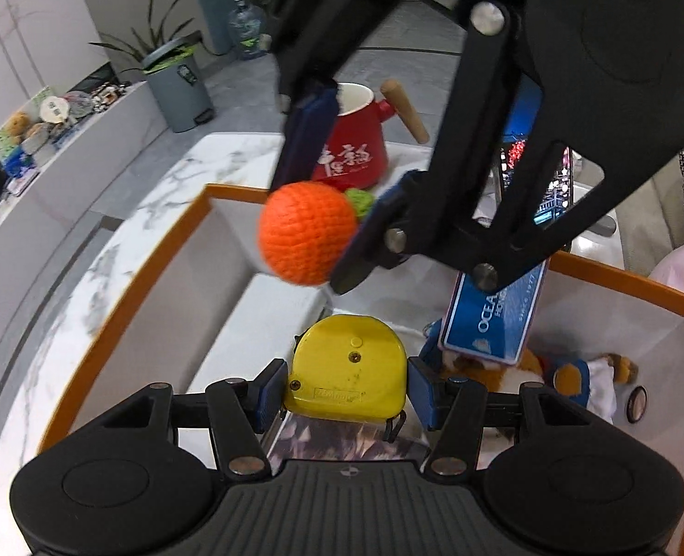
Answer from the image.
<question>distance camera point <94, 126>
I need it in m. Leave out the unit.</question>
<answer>1.169</answer>
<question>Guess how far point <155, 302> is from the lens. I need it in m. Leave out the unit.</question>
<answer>0.206</answer>
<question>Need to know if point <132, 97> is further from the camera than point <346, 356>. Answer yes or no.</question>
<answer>Yes</answer>
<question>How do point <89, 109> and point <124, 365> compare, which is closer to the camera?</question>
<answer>point <124, 365></answer>
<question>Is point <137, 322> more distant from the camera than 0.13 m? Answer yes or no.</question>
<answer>Yes</answer>
